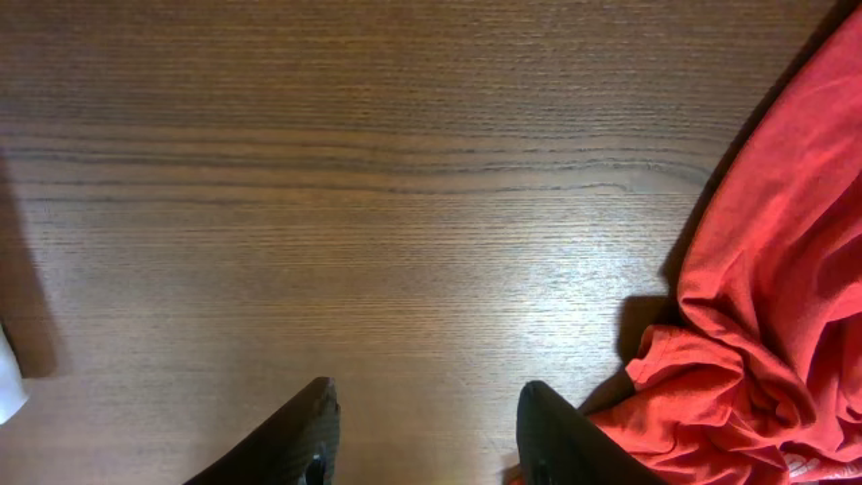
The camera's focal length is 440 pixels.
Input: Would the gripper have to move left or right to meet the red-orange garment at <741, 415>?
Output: Right
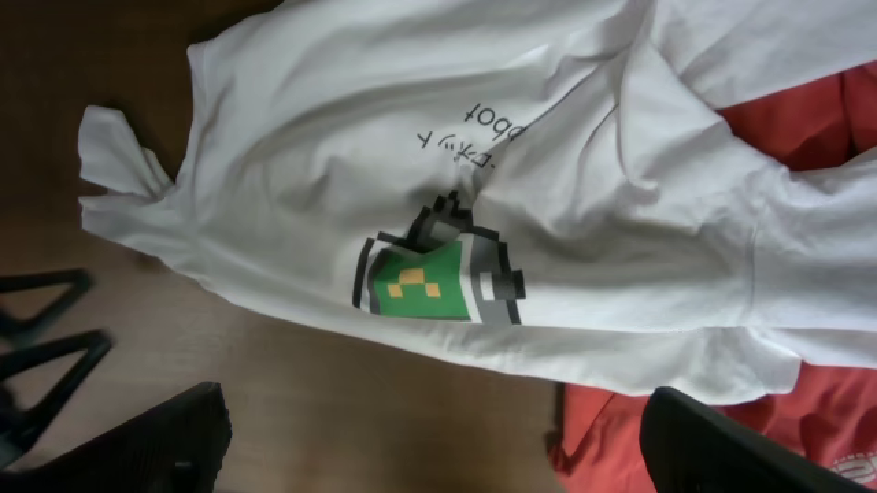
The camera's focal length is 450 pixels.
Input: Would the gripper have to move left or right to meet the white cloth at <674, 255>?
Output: Right
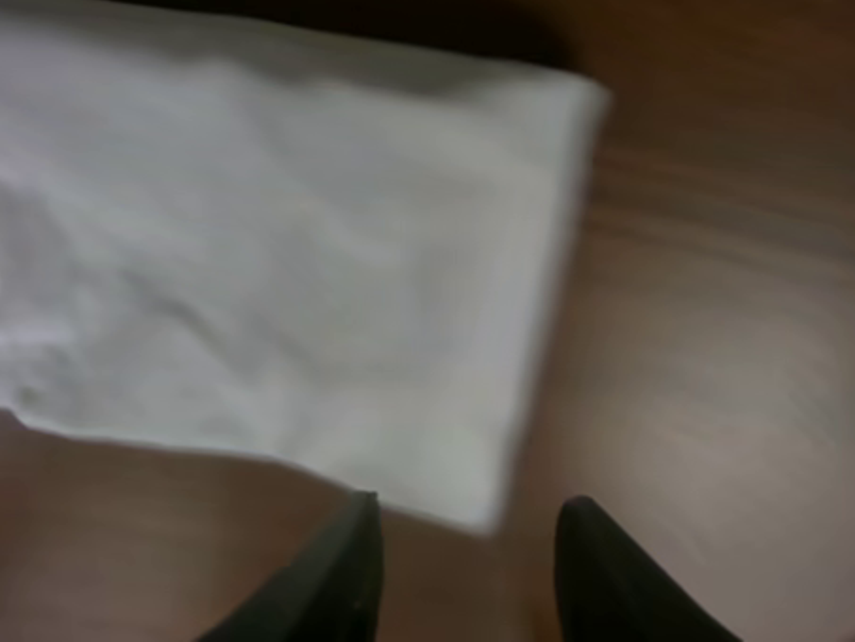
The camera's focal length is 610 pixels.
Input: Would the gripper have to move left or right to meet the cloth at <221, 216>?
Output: Left
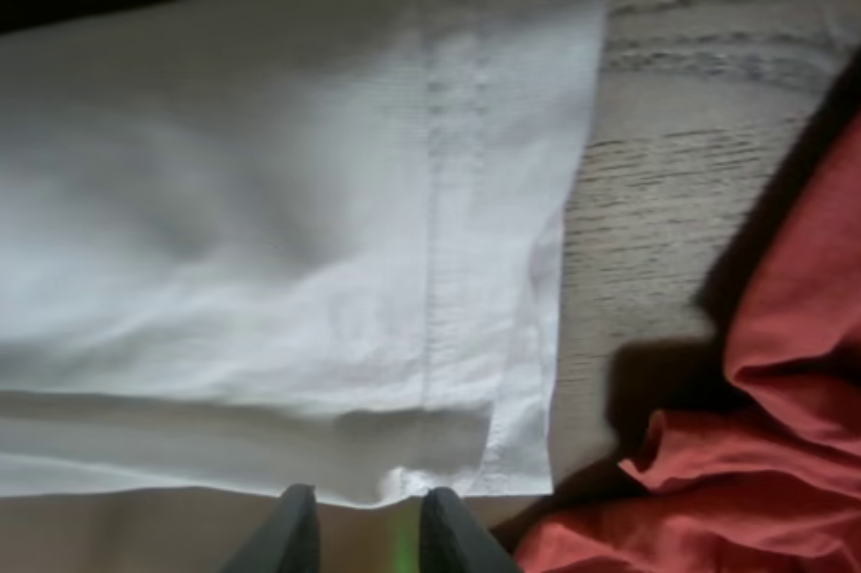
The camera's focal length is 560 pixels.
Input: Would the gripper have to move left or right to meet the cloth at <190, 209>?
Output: Left
